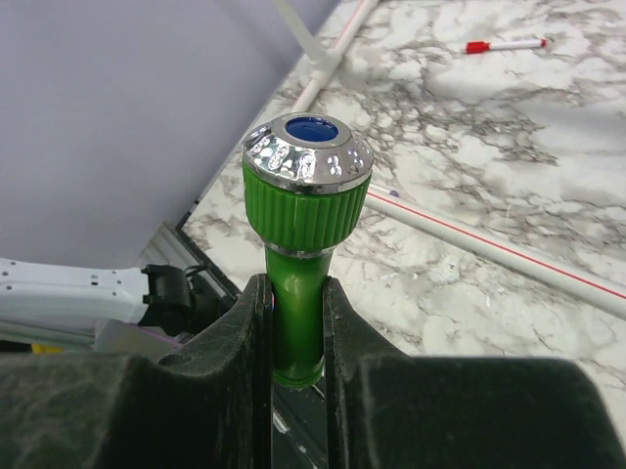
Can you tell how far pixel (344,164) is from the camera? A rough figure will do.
around 10cm

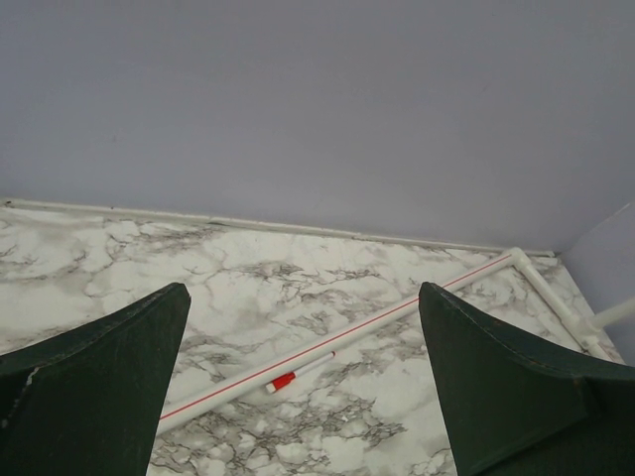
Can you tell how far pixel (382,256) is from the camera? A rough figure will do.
around 72cm

